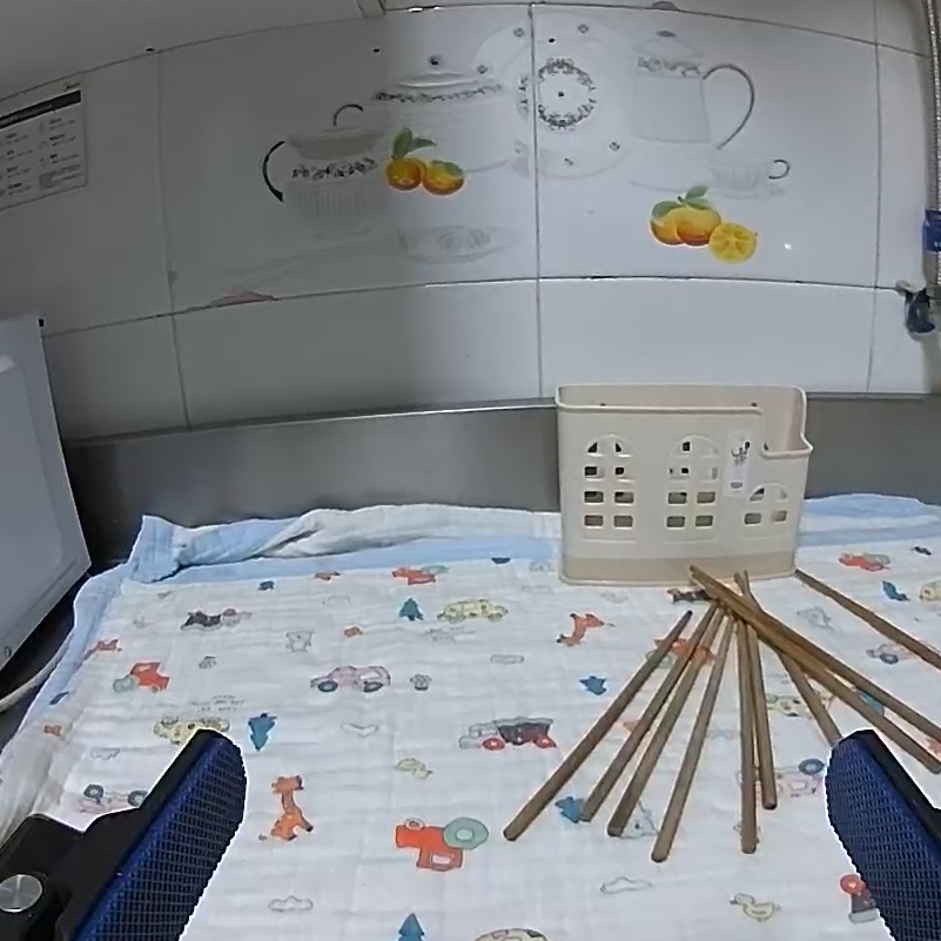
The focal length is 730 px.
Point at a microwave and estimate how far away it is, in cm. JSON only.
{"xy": [14, 529], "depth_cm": 45.9}
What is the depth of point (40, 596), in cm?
49.3
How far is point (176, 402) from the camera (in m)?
0.610
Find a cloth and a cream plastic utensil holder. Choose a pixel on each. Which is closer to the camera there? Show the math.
Cloth: at (400, 672), depth ≈ 46.0 cm
Cream plastic utensil holder: at (674, 476), depth ≈ 52.4 cm
Depths: 46.0 < 52.4
Closer to the camera: cloth
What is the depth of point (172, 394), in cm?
60.5
